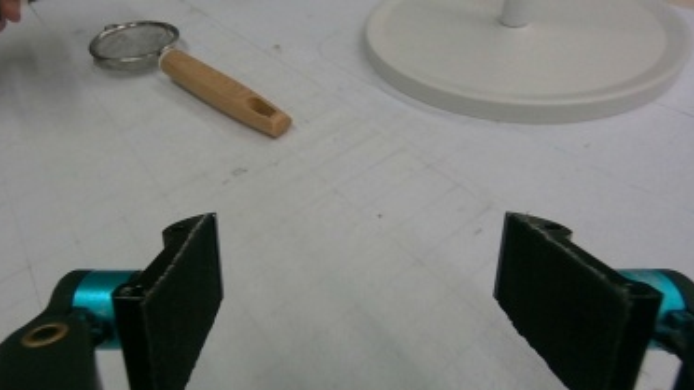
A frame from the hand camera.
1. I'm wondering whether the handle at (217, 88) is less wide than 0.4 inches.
no
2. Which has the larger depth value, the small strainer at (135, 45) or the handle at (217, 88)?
the small strainer
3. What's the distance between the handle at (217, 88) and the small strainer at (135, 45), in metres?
approx. 0.144 metres
